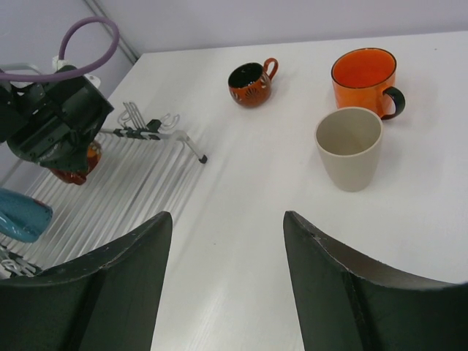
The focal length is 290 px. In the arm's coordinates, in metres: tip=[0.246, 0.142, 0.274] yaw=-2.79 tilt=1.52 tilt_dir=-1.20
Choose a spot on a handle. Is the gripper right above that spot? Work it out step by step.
Handle: at (392, 91)
Spot straight below the gripper: (307, 315)
Error right in the image: about 0.166 m
Error up in the image: about 0.249 m
Image right, in the arm's axes = (cos(yaw), sin(yaw)) = (cos(-2.79), sin(-2.79)) = (-0.939, -0.344)
Image up, in the arm's axes = (-sin(yaw), cos(yaw)) = (0.344, -0.939)
Move = error right * image right + error up * image up = 0.166 * (-0.939, -0.344) + 0.249 * (0.344, -0.939) = (-0.070, -0.291) m
New position = tip + move = (0.246, 0.142) + (-0.070, -0.291) = (0.176, -0.149) m
Length of the move = sqrt((-0.070)^2 + (-0.291)^2) = 0.299 m
Lined up (within 0.02 m)? 0.299 >= 0.02, so no
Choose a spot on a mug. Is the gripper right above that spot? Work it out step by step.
Mug: at (363, 73)
Spot straight below the gripper: (307, 315)
Error right in the image: about 0.150 m
Error up in the image: about 0.333 m
Image right, in the arm's axes = (cos(yaw), sin(yaw)) = (cos(-2.79), sin(-2.79)) = (-0.939, -0.344)
Image up, in the arm's axes = (-sin(yaw), cos(yaw)) = (0.344, -0.939)
Move = error right * image right + error up * image up = 0.150 * (-0.939, -0.344) + 0.333 * (0.344, -0.939) = (-0.026, -0.364) m
New position = tip + move = (0.246, 0.142) + (-0.026, -0.364) = (0.220, -0.222) m
Length of the move = sqrt((-0.026)^2 + (-0.364)^2) = 0.365 m
Lined up (within 0.02 m)? 0.365 >= 0.02, so no
